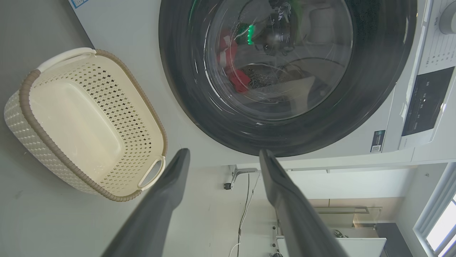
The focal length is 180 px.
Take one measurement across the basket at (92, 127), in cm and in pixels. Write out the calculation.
Physical span ≈ 22.9 cm
Edge pixels: (50, 170), (137, 83)
Apparent span = √((137 - 50)² + (170 - 83)²) = 123 px
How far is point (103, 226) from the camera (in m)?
0.420
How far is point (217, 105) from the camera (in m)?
0.414
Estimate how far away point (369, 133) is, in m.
0.407
